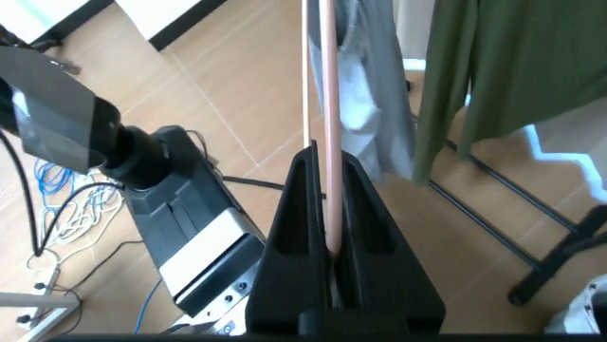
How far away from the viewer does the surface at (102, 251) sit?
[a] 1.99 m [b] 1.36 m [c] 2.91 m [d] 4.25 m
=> b
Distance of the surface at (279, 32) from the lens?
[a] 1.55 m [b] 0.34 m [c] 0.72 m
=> a
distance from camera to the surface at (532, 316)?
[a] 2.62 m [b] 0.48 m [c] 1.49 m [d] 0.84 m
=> d
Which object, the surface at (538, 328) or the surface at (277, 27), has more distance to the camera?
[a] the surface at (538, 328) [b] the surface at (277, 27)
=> b
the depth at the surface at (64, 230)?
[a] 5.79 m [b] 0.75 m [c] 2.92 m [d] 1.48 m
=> d
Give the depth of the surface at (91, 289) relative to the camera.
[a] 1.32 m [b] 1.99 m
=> a
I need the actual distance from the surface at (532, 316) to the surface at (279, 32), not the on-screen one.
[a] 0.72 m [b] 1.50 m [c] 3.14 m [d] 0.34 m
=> b
